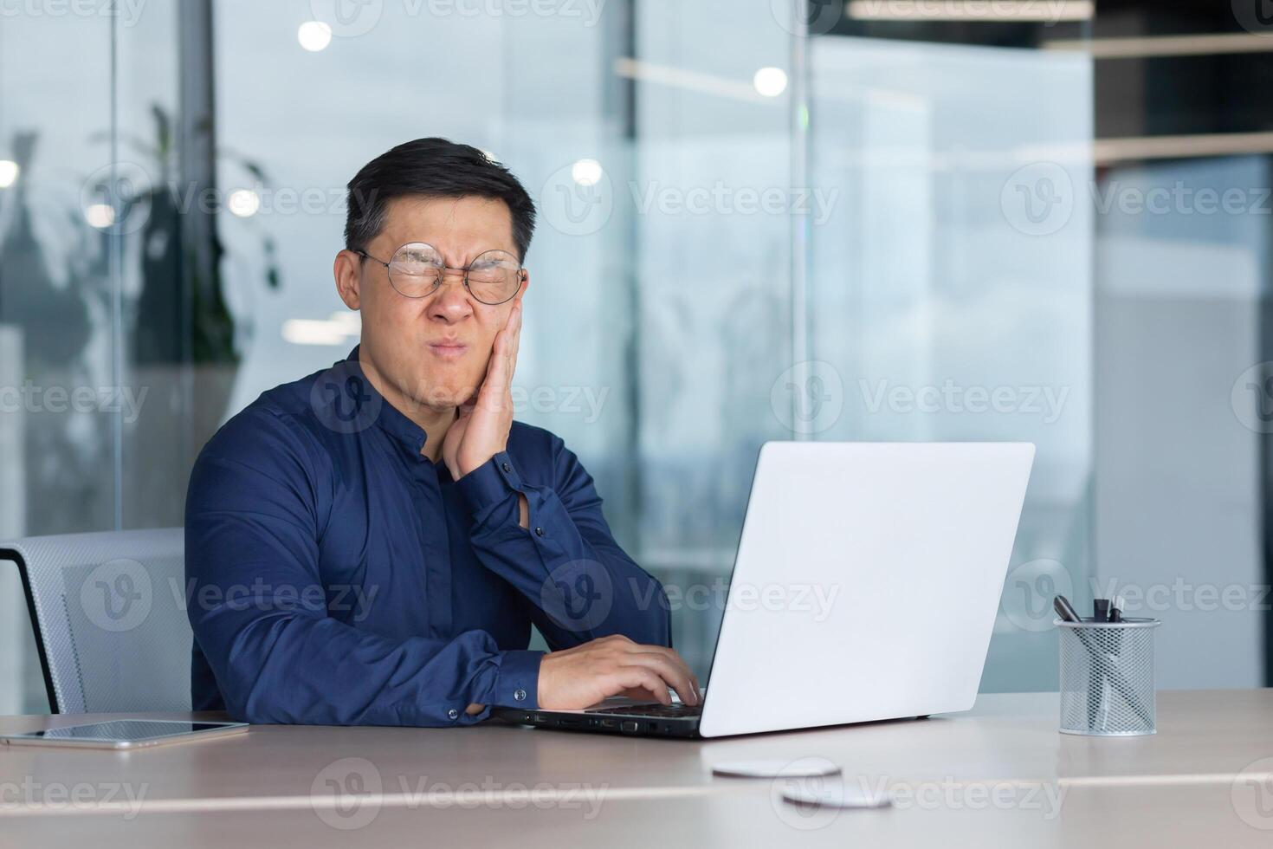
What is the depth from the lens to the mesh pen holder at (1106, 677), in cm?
291.8
